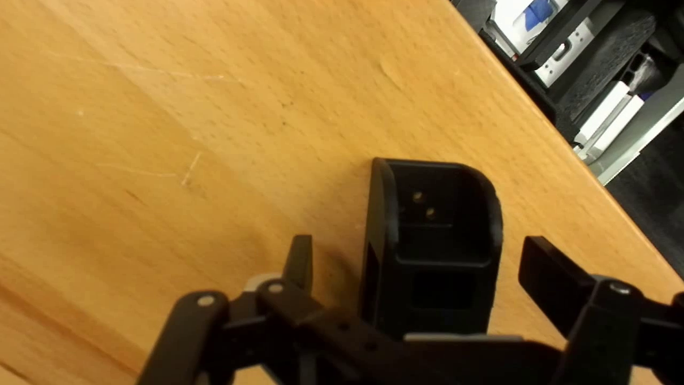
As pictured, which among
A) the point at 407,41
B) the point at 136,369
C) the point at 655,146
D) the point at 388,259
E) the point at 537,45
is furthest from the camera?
the point at 655,146

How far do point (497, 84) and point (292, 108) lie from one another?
91mm

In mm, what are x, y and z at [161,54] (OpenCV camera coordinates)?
(-74, -57, 159)

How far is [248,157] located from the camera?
172mm

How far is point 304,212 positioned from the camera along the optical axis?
7.07 inches

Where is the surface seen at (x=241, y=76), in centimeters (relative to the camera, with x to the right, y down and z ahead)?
(-4.3, -4.9, 16.3)

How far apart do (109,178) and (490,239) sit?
6.23 inches

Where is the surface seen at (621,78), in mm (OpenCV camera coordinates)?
(284, -119, 402)

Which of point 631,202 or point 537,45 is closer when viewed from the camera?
point 537,45

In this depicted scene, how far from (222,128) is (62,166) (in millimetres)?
69

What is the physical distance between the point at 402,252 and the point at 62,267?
152 mm

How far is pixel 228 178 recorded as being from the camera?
17.3 cm

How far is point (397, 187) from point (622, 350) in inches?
3.76

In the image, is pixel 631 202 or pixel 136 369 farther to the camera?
pixel 631 202

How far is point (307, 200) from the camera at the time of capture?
7.02 inches

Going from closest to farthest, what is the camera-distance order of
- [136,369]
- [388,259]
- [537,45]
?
[388,259]
[136,369]
[537,45]

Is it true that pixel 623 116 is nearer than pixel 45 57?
No

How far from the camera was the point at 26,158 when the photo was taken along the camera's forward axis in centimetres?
16.4

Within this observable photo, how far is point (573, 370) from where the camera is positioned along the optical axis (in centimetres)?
7.5

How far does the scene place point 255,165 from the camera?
17.3 cm

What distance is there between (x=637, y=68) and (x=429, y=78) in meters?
0.36

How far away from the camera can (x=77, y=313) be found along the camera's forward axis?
183 mm

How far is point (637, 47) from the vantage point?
0.38m
